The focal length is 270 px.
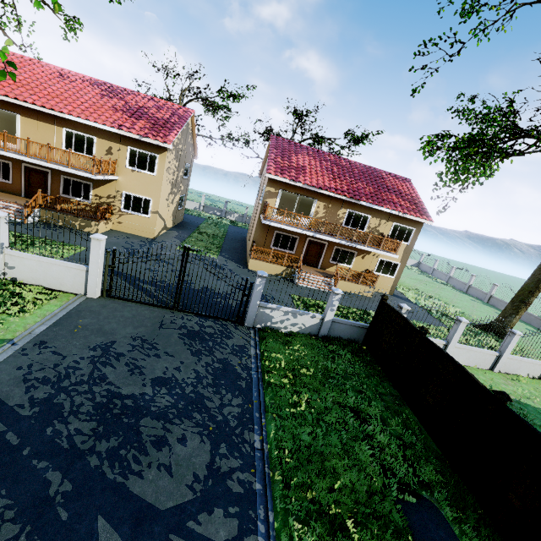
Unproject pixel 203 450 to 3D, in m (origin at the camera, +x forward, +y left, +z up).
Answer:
(6.06, 1.51, -4.04)

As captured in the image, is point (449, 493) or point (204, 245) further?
point (204, 245)

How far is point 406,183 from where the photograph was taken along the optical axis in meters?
24.4

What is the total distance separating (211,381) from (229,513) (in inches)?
135

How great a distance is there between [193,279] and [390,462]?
11.9m

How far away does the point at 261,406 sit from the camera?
7.71 meters

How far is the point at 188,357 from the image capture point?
8820mm

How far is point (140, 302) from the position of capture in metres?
11.2

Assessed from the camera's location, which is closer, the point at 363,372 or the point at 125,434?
the point at 125,434

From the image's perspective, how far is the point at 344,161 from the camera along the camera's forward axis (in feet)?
78.6

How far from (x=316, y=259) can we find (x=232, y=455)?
679 inches

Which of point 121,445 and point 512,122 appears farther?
point 512,122

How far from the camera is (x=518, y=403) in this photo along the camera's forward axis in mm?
11383

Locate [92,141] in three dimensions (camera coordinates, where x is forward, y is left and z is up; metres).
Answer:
(17.94, 11.80, 8.55)

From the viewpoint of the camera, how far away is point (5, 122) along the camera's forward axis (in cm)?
2003

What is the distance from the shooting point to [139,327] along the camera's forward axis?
9.63 metres

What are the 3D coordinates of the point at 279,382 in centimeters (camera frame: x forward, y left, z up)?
(869, -29, -360)

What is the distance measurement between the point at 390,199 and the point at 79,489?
22925 mm

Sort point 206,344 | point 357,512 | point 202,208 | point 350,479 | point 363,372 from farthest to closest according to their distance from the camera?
point 202,208, point 363,372, point 206,344, point 350,479, point 357,512

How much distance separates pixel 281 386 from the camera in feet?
28.9

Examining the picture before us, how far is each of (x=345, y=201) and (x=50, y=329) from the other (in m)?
18.9

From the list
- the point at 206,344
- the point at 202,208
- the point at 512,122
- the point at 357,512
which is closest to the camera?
the point at 357,512

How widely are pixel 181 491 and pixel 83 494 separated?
65.7 inches
